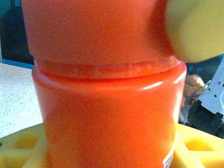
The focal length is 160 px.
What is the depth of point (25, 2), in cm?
4.4
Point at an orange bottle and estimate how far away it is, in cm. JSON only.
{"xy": [109, 115], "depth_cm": 4.4}
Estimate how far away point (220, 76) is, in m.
0.34
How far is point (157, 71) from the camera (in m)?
0.05
